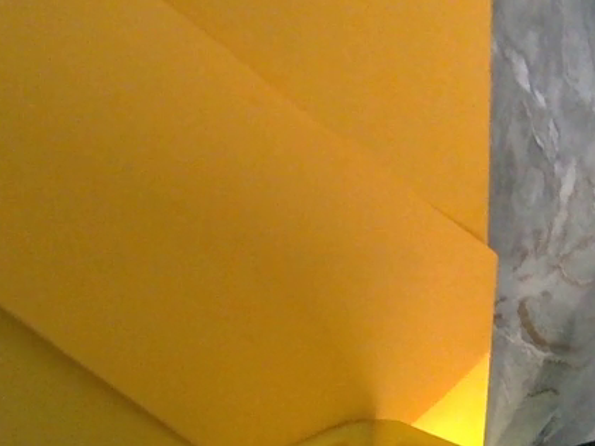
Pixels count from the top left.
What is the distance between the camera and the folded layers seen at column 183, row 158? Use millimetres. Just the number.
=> 59
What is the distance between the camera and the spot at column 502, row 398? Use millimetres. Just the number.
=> 119
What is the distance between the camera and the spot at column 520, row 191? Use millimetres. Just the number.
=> 101
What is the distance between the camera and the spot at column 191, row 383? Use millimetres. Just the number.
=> 66
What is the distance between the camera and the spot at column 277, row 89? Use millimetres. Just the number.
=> 64
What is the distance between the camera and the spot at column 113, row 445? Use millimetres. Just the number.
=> 62
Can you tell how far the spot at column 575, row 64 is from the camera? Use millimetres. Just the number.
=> 101
